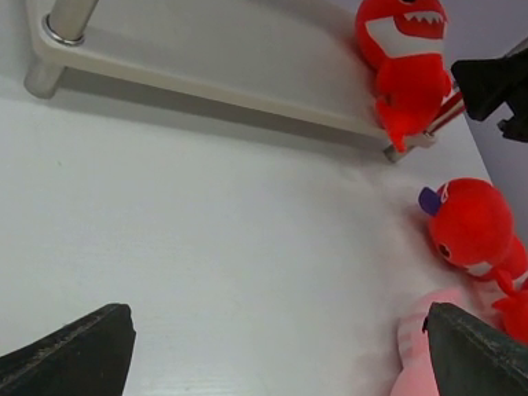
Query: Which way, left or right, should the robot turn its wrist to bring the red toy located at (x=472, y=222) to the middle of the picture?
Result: right
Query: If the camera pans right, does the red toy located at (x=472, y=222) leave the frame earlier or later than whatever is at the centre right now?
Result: later
